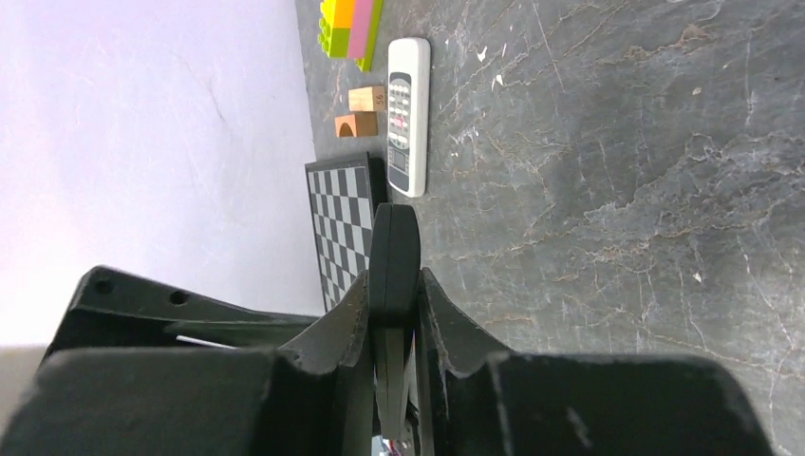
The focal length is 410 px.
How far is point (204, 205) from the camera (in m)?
0.73
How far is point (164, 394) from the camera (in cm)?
3.3
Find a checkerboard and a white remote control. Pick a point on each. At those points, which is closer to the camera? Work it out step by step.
Checkerboard: pixel (345, 180), depth ≈ 52.6 cm
White remote control: pixel (409, 49), depth ≈ 33.1 cm
Comparison: 33.1 < 52.6
Answer: white remote control
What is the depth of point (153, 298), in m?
0.20
